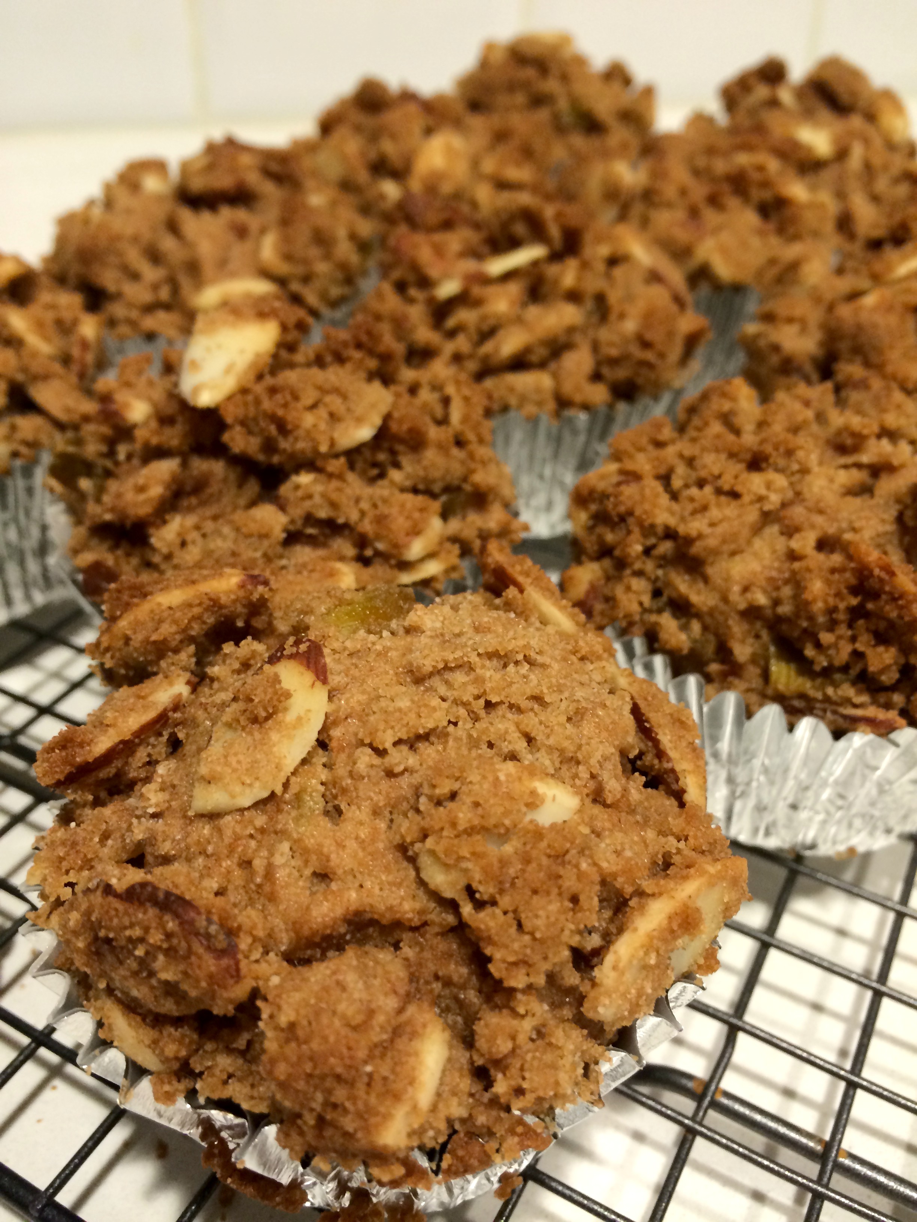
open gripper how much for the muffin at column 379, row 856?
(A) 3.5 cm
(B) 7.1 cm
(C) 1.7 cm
B
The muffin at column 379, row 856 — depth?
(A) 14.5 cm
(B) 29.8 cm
A
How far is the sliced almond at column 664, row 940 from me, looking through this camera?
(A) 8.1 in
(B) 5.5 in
B
